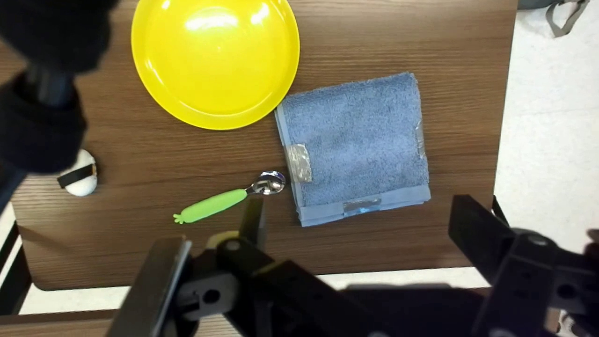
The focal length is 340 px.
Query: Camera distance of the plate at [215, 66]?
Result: 41.0 centimetres
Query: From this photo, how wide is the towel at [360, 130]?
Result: 17.6 centimetres
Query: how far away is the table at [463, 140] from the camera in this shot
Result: 45.7 centimetres
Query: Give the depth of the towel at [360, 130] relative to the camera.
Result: 42.7 centimetres
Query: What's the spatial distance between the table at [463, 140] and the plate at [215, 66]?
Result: 33.3 centimetres
